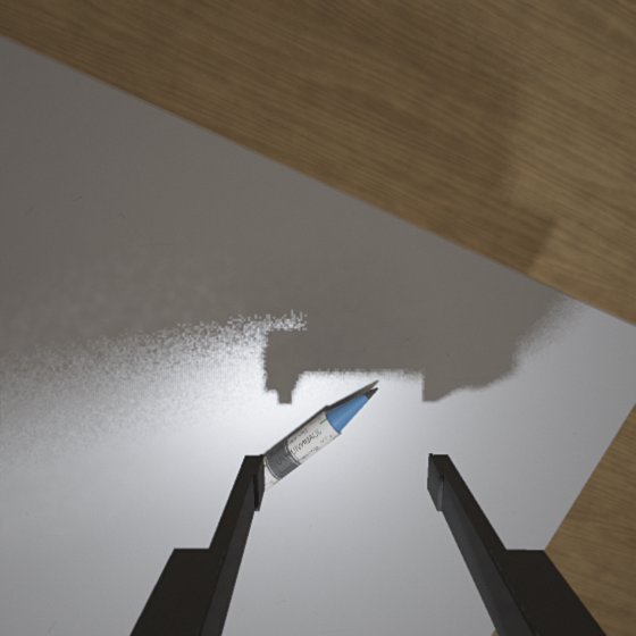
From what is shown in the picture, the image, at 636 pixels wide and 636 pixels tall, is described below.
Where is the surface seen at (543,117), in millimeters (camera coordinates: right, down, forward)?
(548, -488, 826)

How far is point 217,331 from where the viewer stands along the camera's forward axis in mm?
230

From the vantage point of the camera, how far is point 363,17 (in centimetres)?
78.2

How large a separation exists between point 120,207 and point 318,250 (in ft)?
0.42

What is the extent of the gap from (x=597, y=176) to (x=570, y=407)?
90.4cm

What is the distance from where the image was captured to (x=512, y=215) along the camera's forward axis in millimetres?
865

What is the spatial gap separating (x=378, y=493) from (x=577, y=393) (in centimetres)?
16.0

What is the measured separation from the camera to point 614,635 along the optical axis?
43.34 inches

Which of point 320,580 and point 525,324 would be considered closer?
point 525,324

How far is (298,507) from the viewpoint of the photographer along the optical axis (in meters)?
0.25

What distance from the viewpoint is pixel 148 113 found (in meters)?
0.21

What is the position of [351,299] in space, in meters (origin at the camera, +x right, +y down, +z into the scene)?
(0.022, -0.013, 0.227)

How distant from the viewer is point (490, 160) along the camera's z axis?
84.1 centimetres

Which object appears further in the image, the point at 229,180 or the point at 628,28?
the point at 628,28

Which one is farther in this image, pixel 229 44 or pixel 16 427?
pixel 229 44

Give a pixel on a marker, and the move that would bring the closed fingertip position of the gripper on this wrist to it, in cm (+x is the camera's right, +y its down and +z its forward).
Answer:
(311, 438), offset (-1.8, 0.4, 5.6)

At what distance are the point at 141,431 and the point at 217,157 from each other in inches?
7.61

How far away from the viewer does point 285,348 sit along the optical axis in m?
0.23
